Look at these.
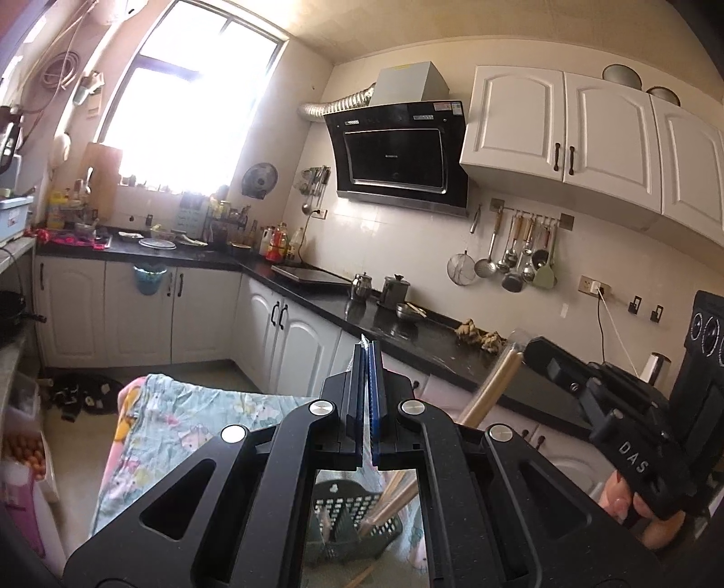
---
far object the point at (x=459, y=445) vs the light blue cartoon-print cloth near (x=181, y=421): the light blue cartoon-print cloth near (x=181, y=421)
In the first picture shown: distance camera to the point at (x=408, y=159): 1.33 m
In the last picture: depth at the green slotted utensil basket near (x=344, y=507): 0.32 m
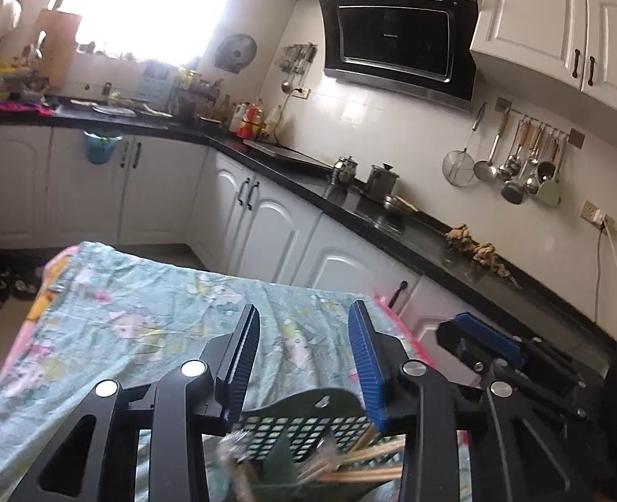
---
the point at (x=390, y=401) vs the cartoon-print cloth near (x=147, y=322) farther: the cartoon-print cloth near (x=147, y=322)
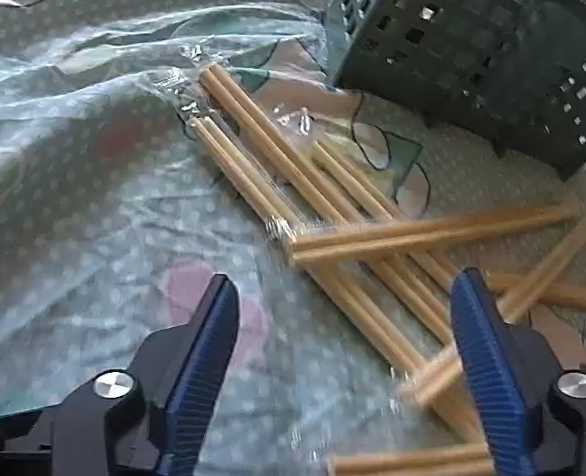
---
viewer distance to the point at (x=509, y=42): 0.21 m
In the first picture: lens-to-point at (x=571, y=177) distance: 0.75 m
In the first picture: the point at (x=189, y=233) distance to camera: 1.65 m
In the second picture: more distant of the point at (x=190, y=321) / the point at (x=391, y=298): the point at (x=391, y=298)
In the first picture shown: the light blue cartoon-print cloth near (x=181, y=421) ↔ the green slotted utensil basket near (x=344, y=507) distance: 0.40 m
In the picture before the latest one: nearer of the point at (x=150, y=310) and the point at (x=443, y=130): the point at (x=150, y=310)
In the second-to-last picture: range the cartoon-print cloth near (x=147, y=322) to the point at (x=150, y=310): 0.03 m
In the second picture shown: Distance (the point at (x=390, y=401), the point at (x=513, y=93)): 1.40 m
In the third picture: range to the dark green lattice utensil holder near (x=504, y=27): 0.20 m
